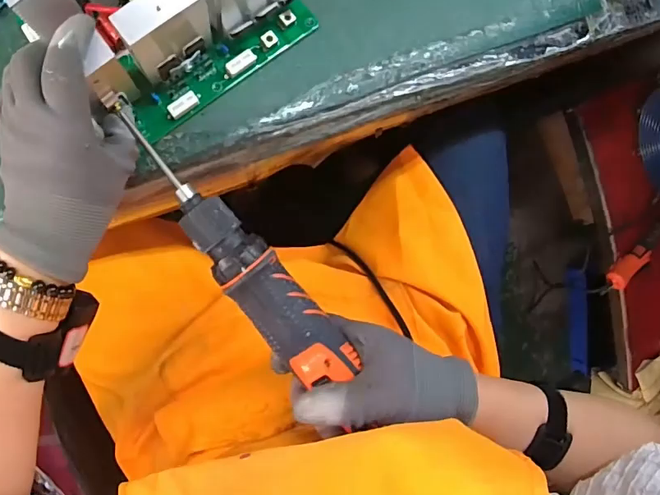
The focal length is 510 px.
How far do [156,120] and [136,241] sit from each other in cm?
17.4

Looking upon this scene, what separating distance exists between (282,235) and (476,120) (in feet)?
1.993

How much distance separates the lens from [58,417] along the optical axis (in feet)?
2.343

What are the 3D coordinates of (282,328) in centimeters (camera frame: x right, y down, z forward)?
(-2.7, 4.9, 30.8)

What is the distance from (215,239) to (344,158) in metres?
0.670

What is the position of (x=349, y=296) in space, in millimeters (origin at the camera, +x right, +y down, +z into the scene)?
(20, 49, 504)

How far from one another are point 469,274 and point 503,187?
0.394 feet

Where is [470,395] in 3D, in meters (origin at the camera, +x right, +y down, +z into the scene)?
(0.097, 0.098, 0.317)

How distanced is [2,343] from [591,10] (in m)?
0.565

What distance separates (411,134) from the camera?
1116 mm

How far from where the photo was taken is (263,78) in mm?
356

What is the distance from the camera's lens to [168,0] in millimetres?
260

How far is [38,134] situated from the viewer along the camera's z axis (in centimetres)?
23.9

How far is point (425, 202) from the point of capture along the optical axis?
512 mm

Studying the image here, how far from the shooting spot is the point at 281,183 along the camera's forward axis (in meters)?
0.929

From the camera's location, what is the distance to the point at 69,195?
25.7 centimetres

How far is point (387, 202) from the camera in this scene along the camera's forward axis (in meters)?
0.542
